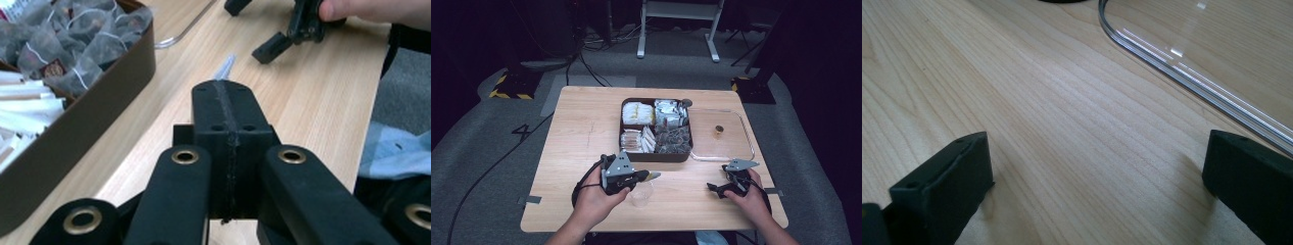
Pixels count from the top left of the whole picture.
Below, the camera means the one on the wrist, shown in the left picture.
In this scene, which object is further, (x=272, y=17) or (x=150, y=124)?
(x=272, y=17)

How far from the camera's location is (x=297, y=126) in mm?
318

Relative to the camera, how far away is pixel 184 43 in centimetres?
37.9

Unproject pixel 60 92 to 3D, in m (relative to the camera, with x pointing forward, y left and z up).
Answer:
(0.248, 0.126, 0.024)

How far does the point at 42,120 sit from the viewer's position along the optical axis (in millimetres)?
235

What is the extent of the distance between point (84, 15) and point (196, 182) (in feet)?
0.921

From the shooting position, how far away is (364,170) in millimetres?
380

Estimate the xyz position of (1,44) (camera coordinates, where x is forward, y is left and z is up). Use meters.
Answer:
(0.261, 0.188, 0.068)

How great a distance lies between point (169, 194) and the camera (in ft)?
0.214

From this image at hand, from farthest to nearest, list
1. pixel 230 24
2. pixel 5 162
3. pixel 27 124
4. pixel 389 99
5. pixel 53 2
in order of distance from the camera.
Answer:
pixel 389 99 → pixel 230 24 → pixel 53 2 → pixel 27 124 → pixel 5 162

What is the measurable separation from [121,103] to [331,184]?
0.842ft

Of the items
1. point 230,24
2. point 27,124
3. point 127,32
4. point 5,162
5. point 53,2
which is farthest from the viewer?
point 230,24

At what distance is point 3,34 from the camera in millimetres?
264

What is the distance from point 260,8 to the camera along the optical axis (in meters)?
0.435

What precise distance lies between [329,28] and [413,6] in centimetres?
9.7

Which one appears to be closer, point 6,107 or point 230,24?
point 6,107

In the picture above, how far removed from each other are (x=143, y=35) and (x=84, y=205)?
0.243 metres

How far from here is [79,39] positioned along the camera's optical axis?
276 millimetres

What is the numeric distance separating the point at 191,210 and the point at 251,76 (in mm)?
304

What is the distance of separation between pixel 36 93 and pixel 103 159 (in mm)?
78

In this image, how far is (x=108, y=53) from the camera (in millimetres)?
266

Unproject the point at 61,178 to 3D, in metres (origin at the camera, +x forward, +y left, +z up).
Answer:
(0.257, 0.129, -0.047)
